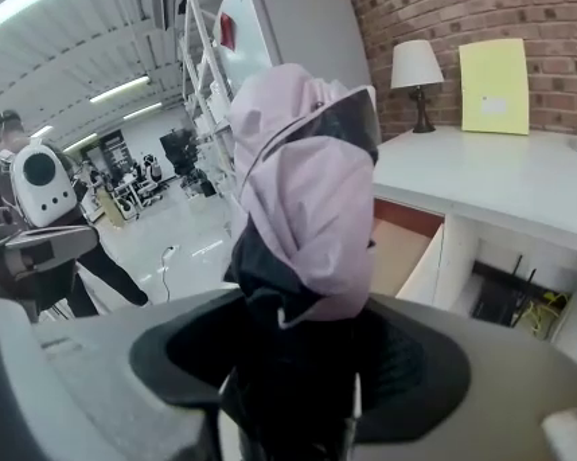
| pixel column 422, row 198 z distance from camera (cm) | 38.7 |
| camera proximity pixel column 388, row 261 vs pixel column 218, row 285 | pixel column 388, row 261 |
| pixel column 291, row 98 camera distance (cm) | 8.6 |
